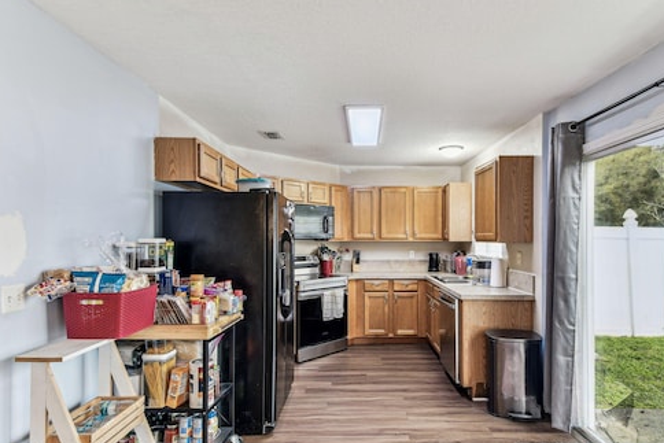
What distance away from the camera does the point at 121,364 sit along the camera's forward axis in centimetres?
208

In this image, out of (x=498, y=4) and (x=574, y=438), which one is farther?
(x=574, y=438)

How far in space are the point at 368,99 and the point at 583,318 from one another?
229 centimetres

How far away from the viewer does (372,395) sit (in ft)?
10.8

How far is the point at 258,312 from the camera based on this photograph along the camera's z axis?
9.21 feet

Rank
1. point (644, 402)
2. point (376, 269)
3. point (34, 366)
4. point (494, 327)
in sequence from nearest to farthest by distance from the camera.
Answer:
point (34, 366), point (644, 402), point (494, 327), point (376, 269)

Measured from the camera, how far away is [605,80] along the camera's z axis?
2316 millimetres

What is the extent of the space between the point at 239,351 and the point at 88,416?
1074mm

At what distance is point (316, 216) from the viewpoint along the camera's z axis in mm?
4873

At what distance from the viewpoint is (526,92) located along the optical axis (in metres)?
2.64

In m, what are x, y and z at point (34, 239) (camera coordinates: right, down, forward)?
(-1.33, 0.09, 1.81)

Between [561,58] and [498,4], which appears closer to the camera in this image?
[498,4]

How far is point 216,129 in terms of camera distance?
385 cm

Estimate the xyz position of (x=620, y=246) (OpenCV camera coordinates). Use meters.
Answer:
(1.92, 0.17, 2.32)

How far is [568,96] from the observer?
2677 millimetres

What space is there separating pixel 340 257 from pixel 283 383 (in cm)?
263

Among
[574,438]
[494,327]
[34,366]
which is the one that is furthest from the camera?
[494,327]

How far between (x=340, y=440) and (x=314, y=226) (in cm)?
274

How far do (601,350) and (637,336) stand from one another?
0.38m

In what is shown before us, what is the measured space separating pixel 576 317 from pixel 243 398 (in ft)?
8.20

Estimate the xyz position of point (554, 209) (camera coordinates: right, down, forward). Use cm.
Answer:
(166, -9, 265)

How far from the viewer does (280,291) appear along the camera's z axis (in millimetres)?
2963

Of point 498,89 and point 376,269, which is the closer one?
point 498,89
